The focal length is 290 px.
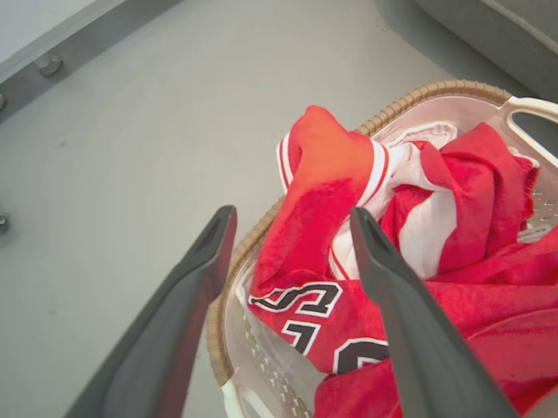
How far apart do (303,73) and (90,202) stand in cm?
30.1

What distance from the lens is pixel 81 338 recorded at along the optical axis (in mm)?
275

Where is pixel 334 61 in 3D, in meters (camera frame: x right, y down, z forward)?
(0.075, -0.197, 0.370)

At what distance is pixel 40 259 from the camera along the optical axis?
0.980 ft

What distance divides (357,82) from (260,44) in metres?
0.144

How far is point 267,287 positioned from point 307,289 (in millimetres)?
27

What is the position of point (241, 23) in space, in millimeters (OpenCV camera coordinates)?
(-53, -267, 396)

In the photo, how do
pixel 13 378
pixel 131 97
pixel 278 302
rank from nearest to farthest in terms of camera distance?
pixel 278 302, pixel 13 378, pixel 131 97

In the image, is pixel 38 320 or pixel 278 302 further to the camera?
pixel 38 320

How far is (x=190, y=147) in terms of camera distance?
339mm

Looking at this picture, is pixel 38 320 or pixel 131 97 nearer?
pixel 38 320

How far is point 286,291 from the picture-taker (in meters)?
0.181

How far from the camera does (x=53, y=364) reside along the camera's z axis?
26.9 centimetres

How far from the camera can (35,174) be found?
33.0cm

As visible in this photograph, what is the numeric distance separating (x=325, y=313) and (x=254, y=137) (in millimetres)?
231

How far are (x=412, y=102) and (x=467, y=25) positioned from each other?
0.188m

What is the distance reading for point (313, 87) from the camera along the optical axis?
359 millimetres

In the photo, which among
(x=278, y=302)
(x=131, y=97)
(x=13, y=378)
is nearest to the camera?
(x=278, y=302)

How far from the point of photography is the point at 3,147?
344 millimetres

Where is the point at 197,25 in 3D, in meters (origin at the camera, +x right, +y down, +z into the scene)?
(-0.117, -0.265, 0.398)

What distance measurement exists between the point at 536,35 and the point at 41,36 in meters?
0.579

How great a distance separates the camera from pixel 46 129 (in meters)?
0.351
